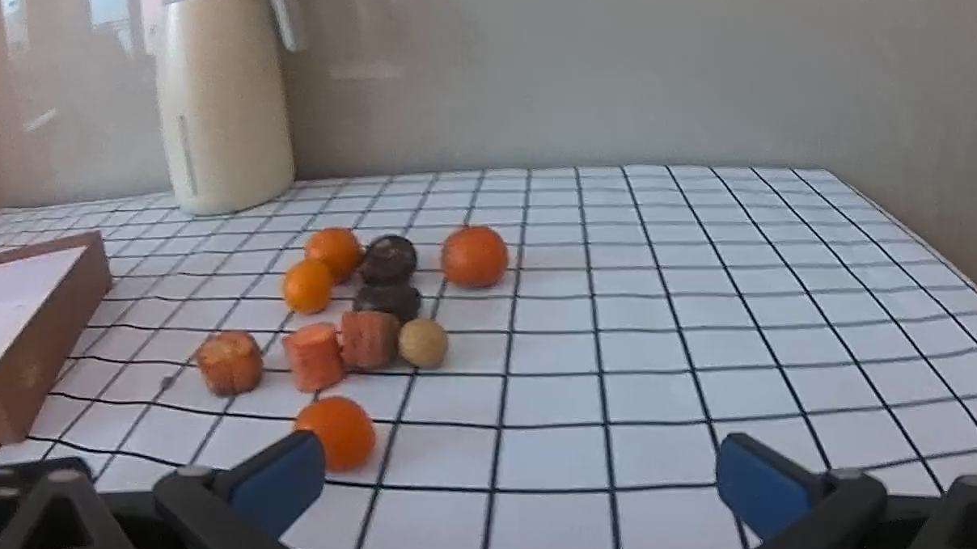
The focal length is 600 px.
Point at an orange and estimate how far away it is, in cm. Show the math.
Pixel: (344, 428)
Endpoints: (315, 401), (363, 463)
Size in pixels = sqrt((363 - 315)**2 + (463 - 401)**2) = 78 px
True size ~ 3.2 cm
Depth = focal length * true size / size in pixels = 600 * 3.2 / 78 = 24.6 cm
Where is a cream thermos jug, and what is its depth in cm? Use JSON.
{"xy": [226, 144], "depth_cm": 51.1}
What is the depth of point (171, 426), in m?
0.263
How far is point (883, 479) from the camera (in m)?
0.213
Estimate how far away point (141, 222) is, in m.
0.539
